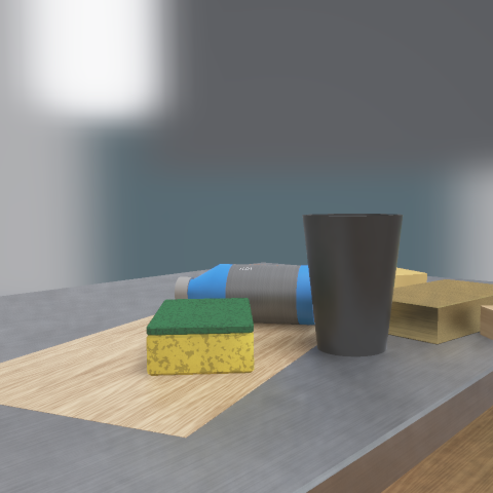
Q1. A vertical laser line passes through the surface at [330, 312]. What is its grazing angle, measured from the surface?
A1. roughly 6°

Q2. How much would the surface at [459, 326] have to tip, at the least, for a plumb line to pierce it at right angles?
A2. roughly 90°

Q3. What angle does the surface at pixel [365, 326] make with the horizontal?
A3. roughly 84°

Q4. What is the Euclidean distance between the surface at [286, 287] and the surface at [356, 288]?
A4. roughly 12cm

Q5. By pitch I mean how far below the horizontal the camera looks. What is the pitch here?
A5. roughly 4°

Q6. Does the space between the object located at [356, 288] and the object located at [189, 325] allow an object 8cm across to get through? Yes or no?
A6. no

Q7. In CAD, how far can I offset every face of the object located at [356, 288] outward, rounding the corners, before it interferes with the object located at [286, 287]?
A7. roughly 4cm

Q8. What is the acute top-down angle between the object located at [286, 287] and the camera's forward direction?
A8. roughly 75°

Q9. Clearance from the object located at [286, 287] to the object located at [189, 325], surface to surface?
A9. roughly 3cm

